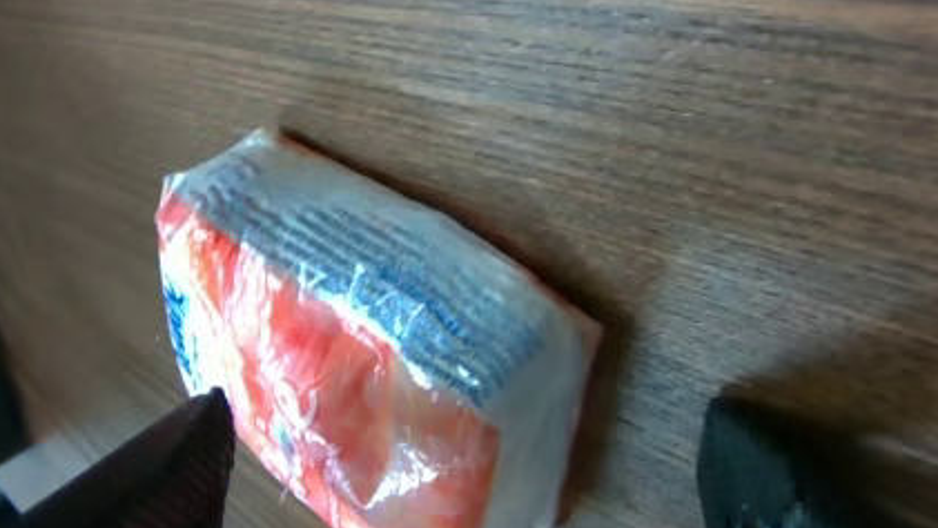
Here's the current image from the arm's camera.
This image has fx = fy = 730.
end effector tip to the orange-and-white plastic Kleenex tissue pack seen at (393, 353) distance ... 1.4 cm
